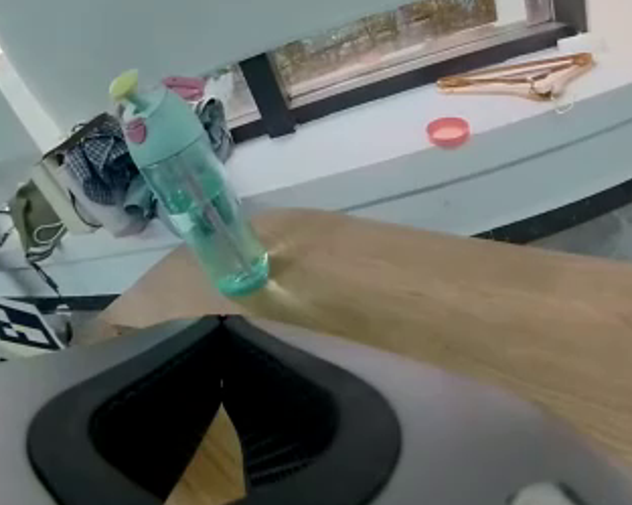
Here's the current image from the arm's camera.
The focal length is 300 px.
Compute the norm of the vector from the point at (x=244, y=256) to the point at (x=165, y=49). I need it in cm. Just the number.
62.0
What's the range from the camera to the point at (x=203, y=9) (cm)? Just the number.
51.6
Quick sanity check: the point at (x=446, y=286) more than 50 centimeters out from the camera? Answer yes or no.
no
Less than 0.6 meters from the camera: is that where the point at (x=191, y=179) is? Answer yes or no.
yes
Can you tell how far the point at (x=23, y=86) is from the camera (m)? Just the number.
0.598
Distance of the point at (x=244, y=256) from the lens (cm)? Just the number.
33.7
